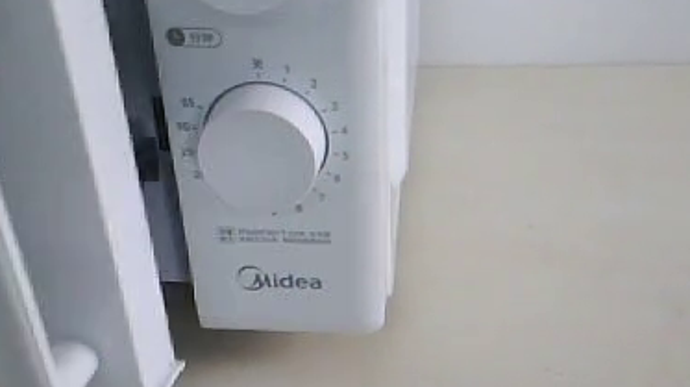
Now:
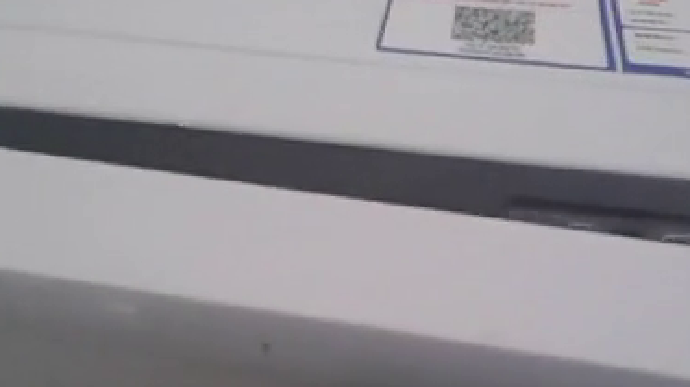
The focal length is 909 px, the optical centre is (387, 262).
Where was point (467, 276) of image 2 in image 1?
out of view
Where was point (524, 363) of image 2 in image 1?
out of view
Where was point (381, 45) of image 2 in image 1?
out of view
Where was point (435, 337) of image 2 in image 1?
out of view
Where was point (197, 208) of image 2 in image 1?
out of view
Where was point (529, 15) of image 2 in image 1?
out of view
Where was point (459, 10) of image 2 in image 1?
out of view
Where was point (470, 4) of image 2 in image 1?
out of view
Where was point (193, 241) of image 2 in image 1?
out of view
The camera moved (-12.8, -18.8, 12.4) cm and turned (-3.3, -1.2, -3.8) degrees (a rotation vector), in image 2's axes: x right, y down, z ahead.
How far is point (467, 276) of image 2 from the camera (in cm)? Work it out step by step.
Match in image 1: out of view, so can't triangulate
Depth by eye: about 11.7 cm
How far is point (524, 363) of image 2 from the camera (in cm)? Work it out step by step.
Match in image 1: out of view, so can't triangulate
Depth by eye: about 10.9 cm
